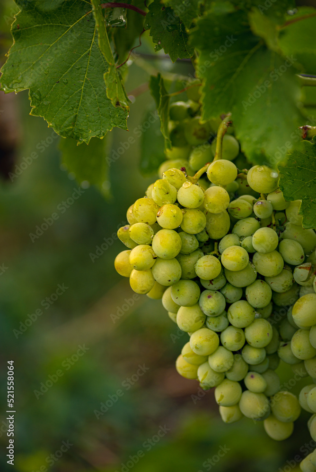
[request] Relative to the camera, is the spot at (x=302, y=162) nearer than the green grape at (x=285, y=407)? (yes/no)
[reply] Yes.
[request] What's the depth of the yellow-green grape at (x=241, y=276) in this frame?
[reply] The yellow-green grape at (x=241, y=276) sits about 22.2 cm away.
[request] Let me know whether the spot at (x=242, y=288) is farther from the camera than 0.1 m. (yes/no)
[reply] Yes.
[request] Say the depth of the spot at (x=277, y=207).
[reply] Maybe 22.1 cm.
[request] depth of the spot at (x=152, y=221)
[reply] Somewhere near 22.1 cm.
